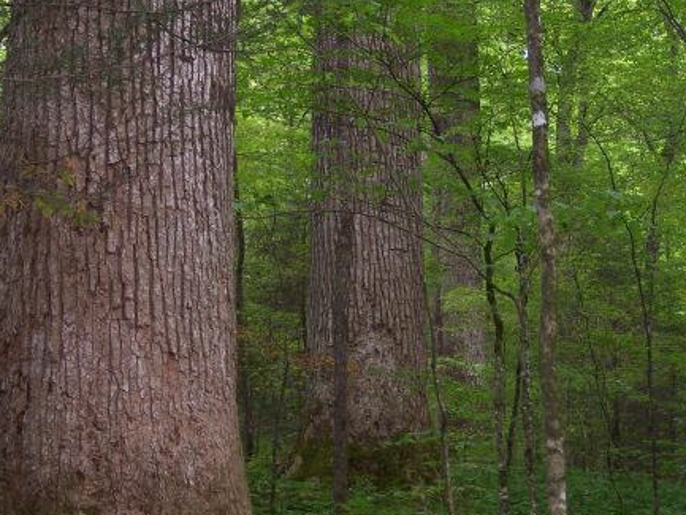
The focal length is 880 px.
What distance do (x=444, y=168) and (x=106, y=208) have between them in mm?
3390

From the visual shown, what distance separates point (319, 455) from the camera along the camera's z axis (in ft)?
29.3

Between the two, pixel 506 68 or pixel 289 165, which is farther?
pixel 289 165

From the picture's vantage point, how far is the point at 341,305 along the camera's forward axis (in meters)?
7.75

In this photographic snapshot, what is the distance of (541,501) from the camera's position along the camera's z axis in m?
8.87

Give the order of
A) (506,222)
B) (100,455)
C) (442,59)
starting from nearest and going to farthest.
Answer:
(100,455), (506,222), (442,59)

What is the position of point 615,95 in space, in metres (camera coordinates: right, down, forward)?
(3.37, -2.00, 11.02)

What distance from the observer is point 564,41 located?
8168 mm

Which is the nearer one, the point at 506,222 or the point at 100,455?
the point at 100,455

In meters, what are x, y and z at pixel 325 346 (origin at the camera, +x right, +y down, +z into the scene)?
(-0.18, 0.93, 9.31)

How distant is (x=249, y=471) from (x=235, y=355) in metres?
5.52

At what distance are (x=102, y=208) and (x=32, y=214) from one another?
0.34 metres

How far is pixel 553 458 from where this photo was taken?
4373mm

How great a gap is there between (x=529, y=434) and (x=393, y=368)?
2.40m

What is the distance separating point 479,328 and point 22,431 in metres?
8.97

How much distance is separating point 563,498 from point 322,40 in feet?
18.2

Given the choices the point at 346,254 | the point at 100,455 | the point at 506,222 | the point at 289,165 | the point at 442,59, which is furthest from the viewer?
the point at 289,165

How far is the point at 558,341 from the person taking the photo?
1182 centimetres

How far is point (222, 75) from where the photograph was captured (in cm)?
449

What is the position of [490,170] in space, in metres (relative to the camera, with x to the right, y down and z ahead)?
(1.18, -0.70, 7.10)

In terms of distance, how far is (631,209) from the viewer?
284 inches

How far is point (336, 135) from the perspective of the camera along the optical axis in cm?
871
